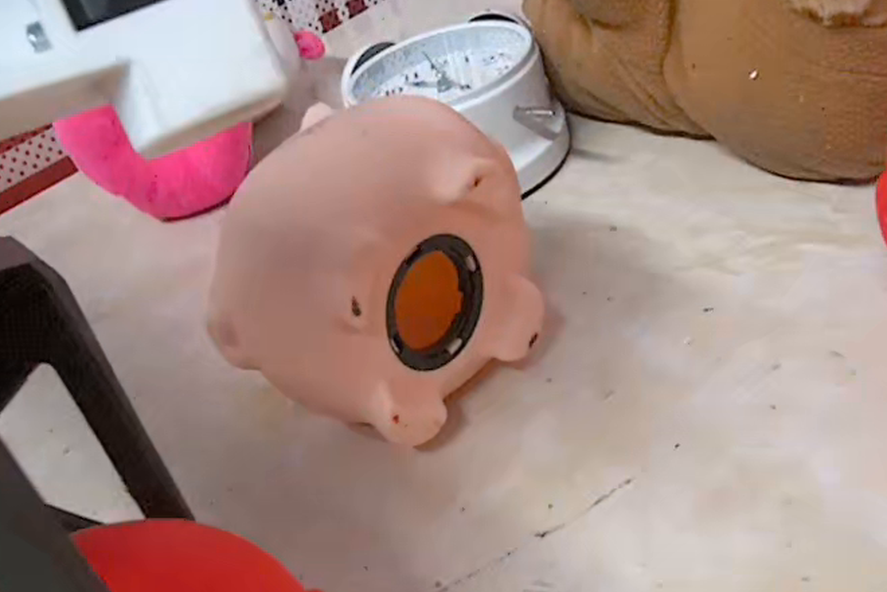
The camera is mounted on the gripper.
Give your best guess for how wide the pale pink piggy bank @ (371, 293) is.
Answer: 11.3 cm.
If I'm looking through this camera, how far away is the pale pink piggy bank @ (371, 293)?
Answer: 28.3 cm.
